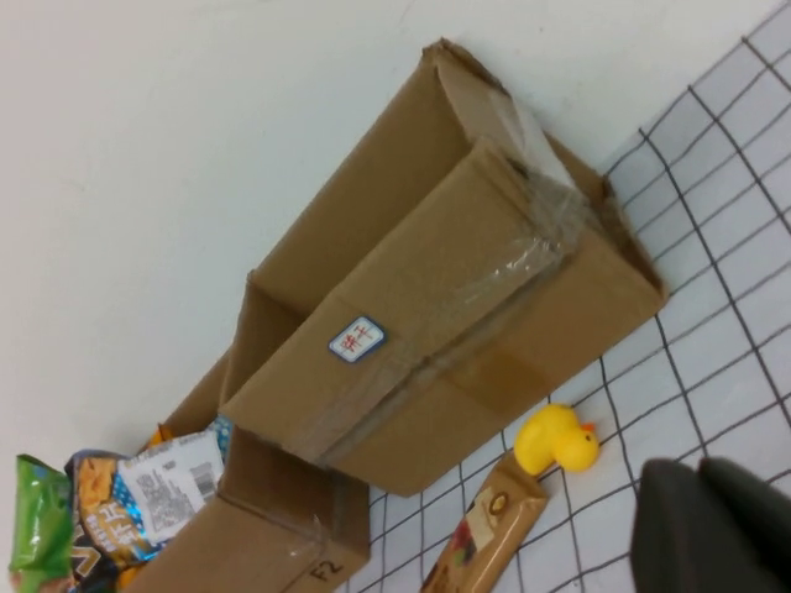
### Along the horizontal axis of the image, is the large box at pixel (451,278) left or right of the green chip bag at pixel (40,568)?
right

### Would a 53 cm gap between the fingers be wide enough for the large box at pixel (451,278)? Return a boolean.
true

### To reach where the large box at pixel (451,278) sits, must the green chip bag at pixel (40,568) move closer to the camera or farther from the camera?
closer

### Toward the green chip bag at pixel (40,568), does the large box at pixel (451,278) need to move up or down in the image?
down

